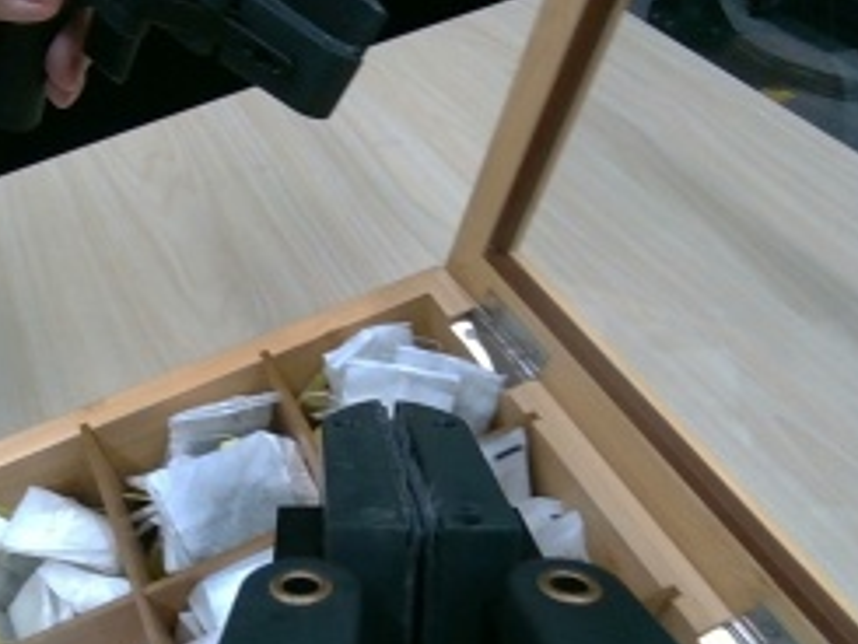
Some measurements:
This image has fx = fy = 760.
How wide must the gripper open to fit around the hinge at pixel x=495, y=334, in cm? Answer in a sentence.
I'd say 2.0 centimeters.
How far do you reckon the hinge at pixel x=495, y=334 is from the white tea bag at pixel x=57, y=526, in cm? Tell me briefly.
Straight line: 16.8 centimeters.
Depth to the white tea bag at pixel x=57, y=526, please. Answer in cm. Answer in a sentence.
It's 25.5 centimeters away.
